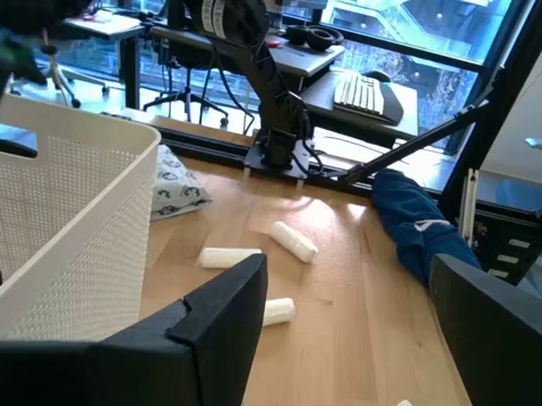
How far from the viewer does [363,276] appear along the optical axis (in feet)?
1.779

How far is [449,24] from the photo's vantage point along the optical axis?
3151 millimetres

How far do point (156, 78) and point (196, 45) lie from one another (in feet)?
6.608

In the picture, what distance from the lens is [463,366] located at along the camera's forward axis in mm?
81

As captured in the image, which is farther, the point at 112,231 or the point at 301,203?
the point at 301,203

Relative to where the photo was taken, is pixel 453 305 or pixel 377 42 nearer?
pixel 453 305

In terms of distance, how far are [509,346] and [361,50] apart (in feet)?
11.996

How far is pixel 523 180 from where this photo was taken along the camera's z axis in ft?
9.766

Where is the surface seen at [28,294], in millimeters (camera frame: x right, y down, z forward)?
(-107, 41, 171)

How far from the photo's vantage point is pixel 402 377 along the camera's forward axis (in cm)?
40.5

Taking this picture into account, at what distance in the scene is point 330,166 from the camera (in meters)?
0.790

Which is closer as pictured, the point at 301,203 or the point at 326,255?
the point at 326,255

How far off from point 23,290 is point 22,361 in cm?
15.3

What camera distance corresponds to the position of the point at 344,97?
3.444ft

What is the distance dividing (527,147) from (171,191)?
321.6 centimetres

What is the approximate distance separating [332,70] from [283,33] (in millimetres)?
222

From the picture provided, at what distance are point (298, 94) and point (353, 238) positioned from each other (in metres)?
0.563

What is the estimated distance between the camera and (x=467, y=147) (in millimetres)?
678

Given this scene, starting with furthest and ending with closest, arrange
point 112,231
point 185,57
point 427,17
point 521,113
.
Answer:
1. point 427,17
2. point 521,113
3. point 185,57
4. point 112,231

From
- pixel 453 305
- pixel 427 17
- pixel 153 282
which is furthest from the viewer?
pixel 427 17

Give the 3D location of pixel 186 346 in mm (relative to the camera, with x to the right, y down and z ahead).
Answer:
(-13, 23, 58)

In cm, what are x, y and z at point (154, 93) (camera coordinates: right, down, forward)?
(-88.8, -84.4, 291.0)

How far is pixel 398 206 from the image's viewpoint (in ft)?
2.043
